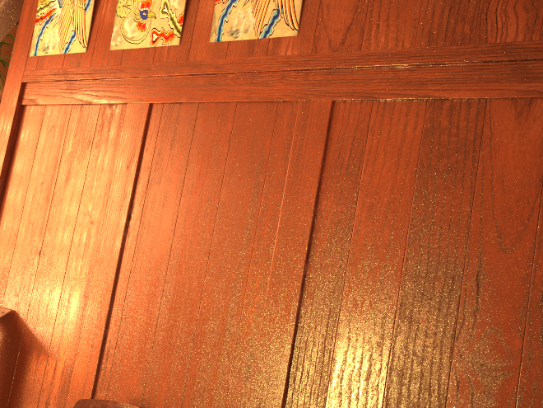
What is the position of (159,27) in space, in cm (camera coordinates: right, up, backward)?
(-42, 66, -272)

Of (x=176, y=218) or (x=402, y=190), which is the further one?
(x=176, y=218)

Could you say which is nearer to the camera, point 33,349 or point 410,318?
point 410,318

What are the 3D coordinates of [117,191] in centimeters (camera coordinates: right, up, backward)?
(-57, 5, -272)

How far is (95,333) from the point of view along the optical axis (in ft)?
8.67

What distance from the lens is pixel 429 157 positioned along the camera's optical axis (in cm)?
199

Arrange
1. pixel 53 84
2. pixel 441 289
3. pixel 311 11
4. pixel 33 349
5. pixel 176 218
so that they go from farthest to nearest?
pixel 53 84
pixel 33 349
pixel 176 218
pixel 311 11
pixel 441 289

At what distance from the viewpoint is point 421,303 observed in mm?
1922

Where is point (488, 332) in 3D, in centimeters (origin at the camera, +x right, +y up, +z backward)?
(54, -32, -180)

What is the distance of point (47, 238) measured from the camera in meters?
2.93

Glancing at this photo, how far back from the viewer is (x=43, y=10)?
319 cm

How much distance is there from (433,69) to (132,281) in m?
1.28

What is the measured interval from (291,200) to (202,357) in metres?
0.58

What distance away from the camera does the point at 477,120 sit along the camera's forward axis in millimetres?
1923

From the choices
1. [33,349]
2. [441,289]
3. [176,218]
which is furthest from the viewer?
[33,349]

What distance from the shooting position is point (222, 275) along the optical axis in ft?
7.72

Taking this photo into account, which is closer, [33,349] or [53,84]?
[33,349]

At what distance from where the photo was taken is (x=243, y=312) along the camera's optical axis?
2.27 meters

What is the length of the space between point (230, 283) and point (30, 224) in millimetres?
1104

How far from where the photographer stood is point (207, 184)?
2469mm

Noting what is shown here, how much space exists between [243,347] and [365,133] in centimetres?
75

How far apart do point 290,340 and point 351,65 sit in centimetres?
84

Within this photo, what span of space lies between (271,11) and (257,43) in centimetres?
11
